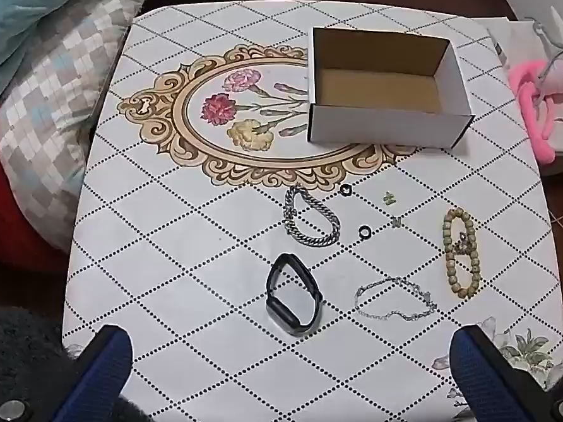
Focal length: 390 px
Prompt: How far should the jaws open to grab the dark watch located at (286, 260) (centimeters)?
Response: 6.7

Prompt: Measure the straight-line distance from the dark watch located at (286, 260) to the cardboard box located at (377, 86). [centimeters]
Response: 25.2

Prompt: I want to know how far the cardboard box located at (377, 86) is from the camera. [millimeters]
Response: 466

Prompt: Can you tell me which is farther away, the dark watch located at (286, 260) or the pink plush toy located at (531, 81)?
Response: pink plush toy

